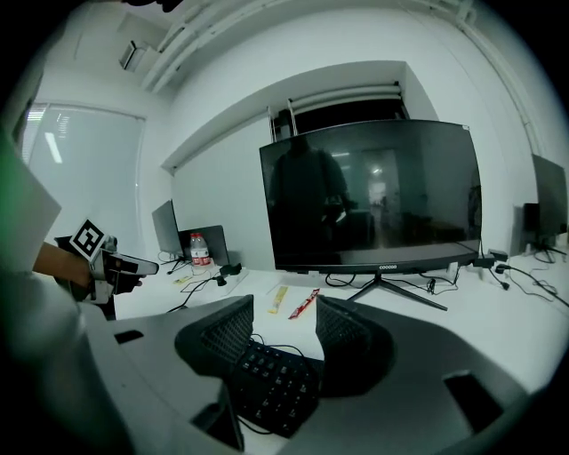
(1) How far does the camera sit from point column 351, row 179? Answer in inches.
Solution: About 10.8 in from the camera.
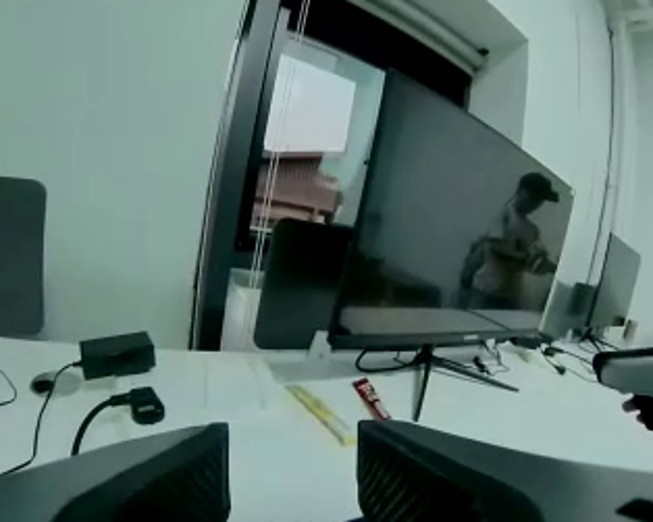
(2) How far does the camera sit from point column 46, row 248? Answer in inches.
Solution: About 19.1 in from the camera.
